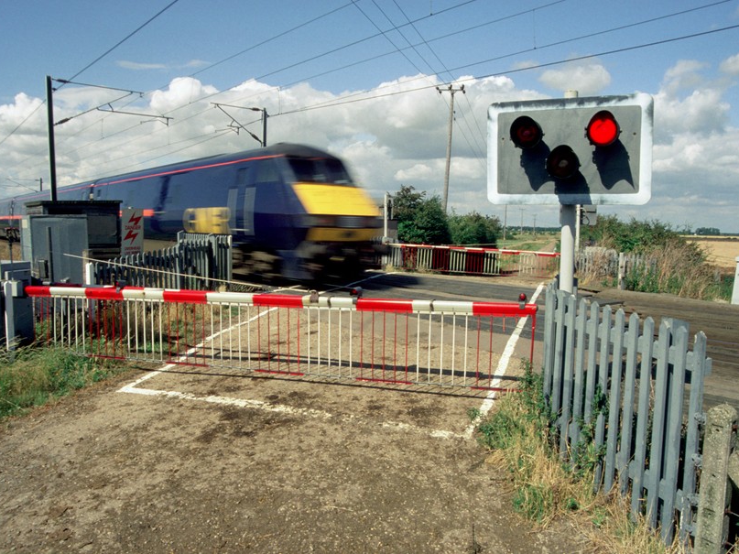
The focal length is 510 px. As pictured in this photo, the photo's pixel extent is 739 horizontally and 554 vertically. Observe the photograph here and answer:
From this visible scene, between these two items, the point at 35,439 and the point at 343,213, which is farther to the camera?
the point at 343,213

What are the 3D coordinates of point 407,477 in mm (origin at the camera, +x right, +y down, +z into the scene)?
(300, 1560, 3957)

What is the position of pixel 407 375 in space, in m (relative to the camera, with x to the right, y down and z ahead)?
(0.47, 1.23, 6.33)

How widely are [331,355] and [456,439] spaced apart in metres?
2.99

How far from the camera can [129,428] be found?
4935 mm

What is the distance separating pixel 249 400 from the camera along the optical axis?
5.58 m

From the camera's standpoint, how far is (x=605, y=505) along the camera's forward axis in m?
3.38

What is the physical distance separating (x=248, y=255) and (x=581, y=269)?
11286 millimetres

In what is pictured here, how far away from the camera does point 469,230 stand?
104ft

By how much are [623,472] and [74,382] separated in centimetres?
588

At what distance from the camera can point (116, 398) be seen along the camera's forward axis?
5716mm

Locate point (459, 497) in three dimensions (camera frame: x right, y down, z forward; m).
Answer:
(0.65, 1.60, 3.69)

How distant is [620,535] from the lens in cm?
312

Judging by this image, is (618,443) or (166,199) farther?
(166,199)

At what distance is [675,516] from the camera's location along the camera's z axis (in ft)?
9.98

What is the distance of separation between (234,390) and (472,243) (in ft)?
89.7

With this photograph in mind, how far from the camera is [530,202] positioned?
13.9ft

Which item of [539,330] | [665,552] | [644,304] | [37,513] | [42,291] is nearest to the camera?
[665,552]

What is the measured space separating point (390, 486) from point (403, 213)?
23.7 m

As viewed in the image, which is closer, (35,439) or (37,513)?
(37,513)

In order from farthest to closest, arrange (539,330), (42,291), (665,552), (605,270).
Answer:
(605,270) → (539,330) → (42,291) → (665,552)

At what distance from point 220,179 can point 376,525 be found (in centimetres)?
1273

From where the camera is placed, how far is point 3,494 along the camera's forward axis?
3.86 m
